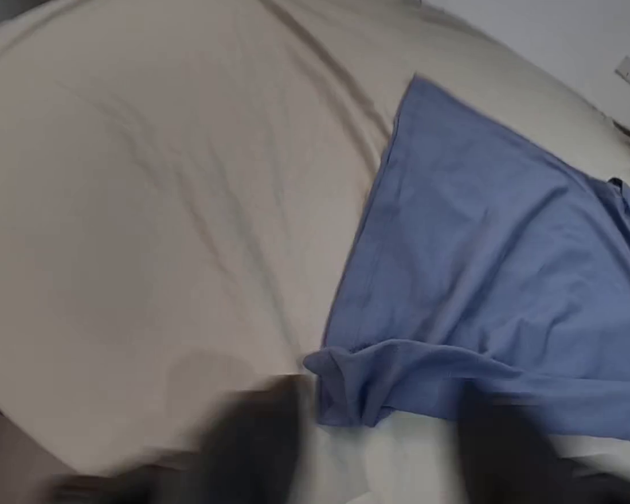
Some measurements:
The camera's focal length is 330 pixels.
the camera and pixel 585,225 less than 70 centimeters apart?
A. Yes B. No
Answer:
A. Yes
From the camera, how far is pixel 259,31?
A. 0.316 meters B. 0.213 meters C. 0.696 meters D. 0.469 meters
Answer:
D. 0.469 meters
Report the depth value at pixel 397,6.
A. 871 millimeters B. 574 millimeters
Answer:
A. 871 millimeters
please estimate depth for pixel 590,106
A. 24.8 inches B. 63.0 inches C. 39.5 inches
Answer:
C. 39.5 inches
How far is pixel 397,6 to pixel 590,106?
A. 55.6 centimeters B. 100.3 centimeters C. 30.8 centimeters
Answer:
B. 100.3 centimeters
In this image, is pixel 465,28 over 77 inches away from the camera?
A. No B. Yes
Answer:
A. No
